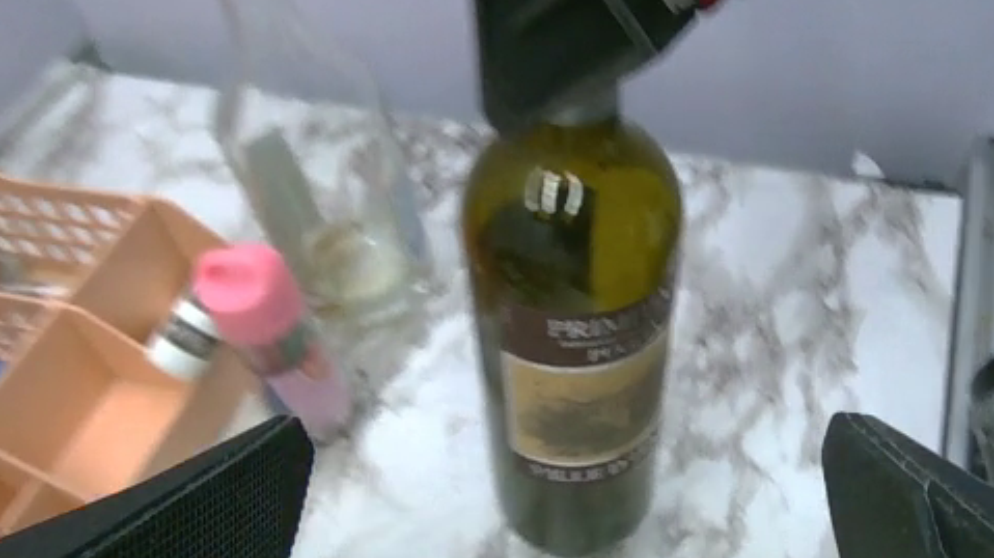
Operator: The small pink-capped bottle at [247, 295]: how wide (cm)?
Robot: 3.4
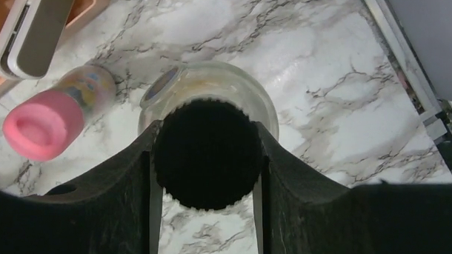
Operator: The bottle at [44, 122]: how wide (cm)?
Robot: 3.8
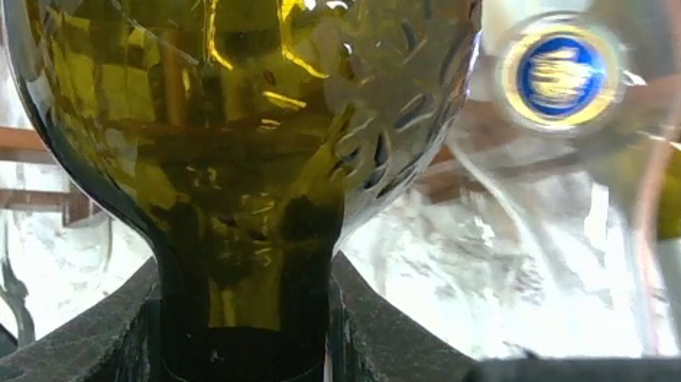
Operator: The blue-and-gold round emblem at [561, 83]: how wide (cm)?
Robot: 3.4
